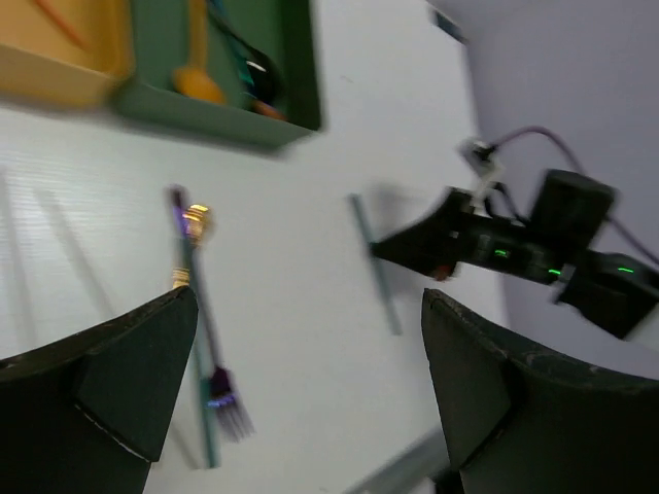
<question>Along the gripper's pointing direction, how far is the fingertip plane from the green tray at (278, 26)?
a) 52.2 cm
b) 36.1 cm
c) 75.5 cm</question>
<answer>b</answer>
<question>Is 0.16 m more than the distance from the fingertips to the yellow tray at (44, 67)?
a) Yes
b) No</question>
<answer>b</answer>
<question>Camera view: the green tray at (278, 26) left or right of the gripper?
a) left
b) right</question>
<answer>a</answer>
